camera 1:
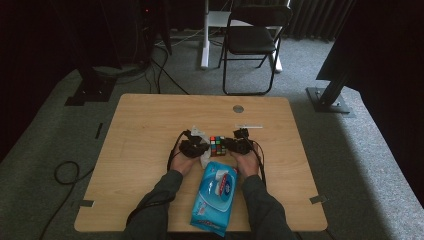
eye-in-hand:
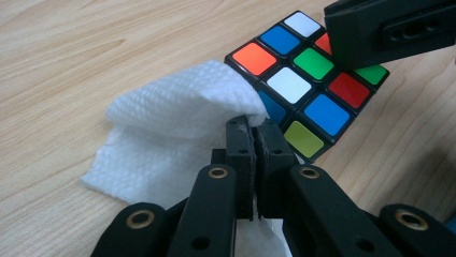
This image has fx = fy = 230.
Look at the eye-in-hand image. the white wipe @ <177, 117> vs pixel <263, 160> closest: pixel <263, 160>
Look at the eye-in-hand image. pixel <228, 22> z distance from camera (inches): 7.6
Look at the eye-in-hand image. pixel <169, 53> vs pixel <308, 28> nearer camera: pixel <308, 28>
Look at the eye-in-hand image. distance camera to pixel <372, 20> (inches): 3.3
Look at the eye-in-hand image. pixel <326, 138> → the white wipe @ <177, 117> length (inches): 2.5
